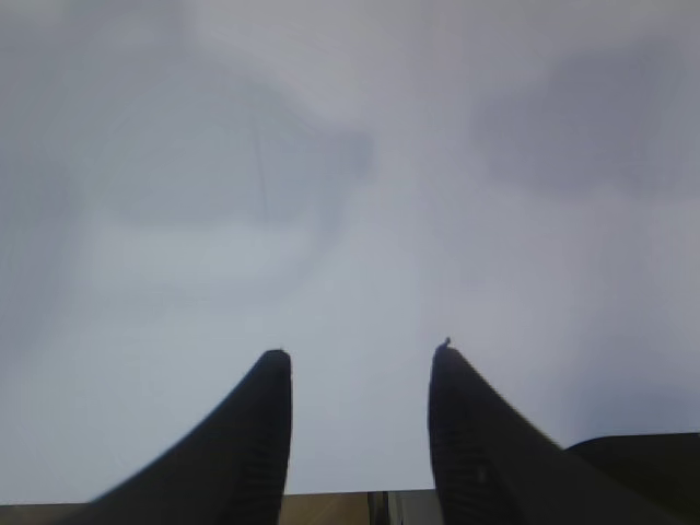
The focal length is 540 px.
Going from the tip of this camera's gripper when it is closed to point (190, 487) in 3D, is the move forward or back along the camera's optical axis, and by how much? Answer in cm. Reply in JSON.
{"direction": "back", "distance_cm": 5.2}

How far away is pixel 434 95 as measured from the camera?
247mm

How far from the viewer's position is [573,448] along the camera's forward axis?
26.9cm

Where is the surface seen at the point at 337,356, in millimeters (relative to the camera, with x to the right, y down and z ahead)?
(-6, 55, 265)

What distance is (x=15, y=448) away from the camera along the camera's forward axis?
274 mm

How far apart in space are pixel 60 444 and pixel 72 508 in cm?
3.5

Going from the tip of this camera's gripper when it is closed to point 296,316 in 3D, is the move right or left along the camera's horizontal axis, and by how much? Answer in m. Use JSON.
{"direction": "left", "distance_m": 0.028}

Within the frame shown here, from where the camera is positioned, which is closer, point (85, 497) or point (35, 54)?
point (35, 54)

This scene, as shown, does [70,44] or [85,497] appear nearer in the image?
[70,44]

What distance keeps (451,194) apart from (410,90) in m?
0.051

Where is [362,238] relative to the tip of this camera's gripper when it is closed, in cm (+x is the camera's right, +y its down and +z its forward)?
(0.4, -3.5, 13.6)

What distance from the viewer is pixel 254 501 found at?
3.29 inches

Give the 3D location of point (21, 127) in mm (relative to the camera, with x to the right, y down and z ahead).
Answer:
(-153, -55, 252)

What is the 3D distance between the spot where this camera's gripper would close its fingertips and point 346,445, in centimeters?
16.6

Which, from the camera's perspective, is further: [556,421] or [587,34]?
[556,421]

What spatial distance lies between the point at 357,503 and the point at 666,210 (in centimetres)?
20.9

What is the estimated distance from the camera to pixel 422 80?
246 mm

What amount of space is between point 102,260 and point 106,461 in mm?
102

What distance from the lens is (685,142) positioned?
0.248m

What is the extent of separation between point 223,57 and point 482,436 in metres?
0.214

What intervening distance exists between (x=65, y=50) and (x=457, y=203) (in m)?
0.193

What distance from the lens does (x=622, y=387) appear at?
0.265m

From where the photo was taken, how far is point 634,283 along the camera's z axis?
258 mm

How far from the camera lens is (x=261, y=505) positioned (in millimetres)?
90

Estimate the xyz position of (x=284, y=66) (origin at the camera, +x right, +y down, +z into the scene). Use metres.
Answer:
(-0.030, -0.081, 0.246)
